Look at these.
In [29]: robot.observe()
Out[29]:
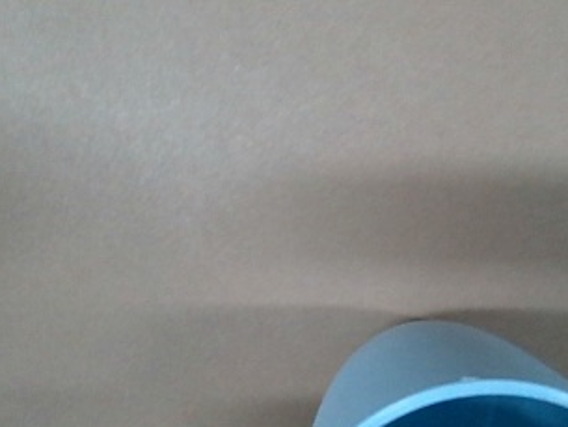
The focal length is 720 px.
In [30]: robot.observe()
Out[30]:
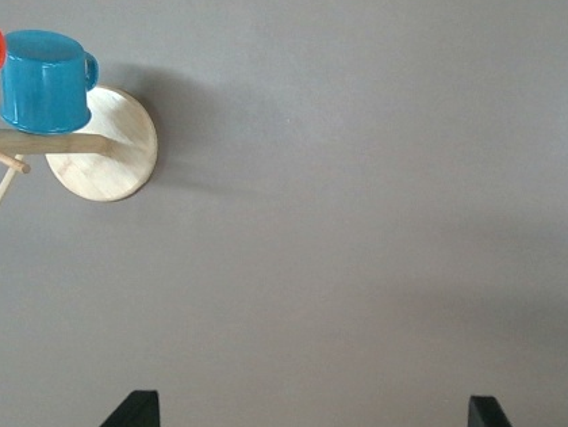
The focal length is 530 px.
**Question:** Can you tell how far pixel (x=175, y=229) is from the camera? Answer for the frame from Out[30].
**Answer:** ~63.6 cm

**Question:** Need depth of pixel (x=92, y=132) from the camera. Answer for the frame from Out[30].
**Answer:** ~62.5 cm

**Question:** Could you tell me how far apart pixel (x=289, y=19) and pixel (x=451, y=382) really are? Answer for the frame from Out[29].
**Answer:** ~13.9 cm

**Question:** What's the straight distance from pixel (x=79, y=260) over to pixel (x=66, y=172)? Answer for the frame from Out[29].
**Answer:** ~2.9 cm

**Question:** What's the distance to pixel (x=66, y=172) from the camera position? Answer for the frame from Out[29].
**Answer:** ~24.3 cm

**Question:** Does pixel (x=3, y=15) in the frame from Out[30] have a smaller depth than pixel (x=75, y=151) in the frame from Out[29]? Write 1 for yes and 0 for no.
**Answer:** 0

